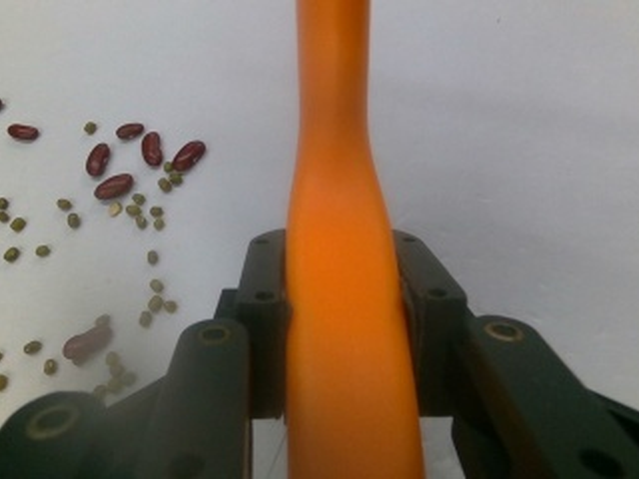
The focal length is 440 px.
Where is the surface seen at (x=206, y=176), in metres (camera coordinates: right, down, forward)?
(-0.046, -0.026, 0.174)

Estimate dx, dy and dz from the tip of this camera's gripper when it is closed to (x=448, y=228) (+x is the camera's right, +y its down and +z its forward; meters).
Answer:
(0.045, -0.010, 0.049)

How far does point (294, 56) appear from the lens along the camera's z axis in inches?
7.82

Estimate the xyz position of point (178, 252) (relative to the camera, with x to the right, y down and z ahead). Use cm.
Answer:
(-5.3, 0.5, 16.1)

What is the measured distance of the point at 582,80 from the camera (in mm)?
187

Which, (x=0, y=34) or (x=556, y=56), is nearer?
(x=556, y=56)

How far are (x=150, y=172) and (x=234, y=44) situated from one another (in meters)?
0.076

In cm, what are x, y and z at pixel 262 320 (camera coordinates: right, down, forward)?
(-1.0, 1.4, 7.6)

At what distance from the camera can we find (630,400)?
0.137 m

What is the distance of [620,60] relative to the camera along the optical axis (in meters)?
0.190

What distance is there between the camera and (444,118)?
182 millimetres

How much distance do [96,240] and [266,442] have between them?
101 mm

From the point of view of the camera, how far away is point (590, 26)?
199mm

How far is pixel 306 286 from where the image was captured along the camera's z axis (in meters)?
0.082

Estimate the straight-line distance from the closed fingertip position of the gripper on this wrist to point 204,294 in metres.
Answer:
0.061

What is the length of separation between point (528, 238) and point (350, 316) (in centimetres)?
10.7

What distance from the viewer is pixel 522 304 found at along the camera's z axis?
15.0 centimetres

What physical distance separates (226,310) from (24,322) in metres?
0.113

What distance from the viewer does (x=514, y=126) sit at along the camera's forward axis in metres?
0.179

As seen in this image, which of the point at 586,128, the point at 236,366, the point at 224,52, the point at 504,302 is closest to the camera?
the point at 236,366

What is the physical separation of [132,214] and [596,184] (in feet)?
0.579

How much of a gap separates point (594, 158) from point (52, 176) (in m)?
0.218

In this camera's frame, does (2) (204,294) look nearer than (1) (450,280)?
No

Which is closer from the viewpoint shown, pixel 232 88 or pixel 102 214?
pixel 102 214

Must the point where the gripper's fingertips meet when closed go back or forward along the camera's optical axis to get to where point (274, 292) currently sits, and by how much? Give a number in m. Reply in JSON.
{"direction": "back", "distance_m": 0.034}

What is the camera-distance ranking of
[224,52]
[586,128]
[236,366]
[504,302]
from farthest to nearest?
[224,52]
[586,128]
[504,302]
[236,366]

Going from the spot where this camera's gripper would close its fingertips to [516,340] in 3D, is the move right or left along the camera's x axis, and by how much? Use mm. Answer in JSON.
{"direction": "right", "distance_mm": 28}
